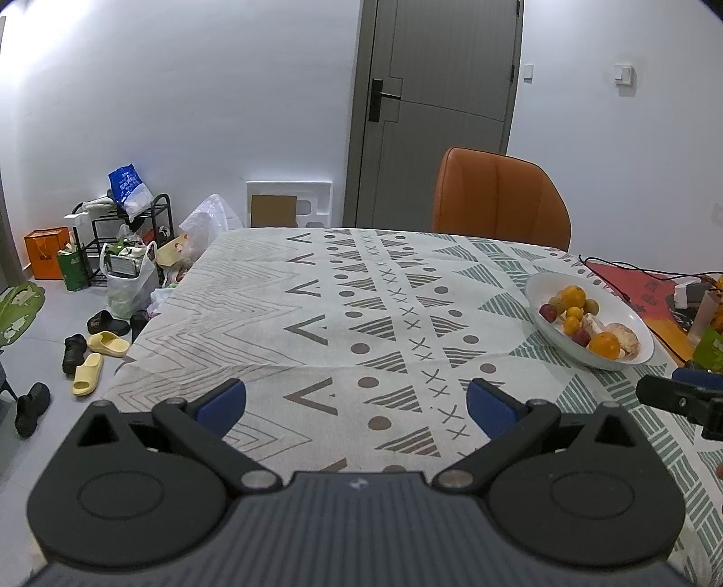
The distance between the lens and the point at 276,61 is 1310 millimetres.
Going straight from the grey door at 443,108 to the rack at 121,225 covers 1844 millimetres.
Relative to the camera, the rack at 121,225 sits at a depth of 1474 millimetres.
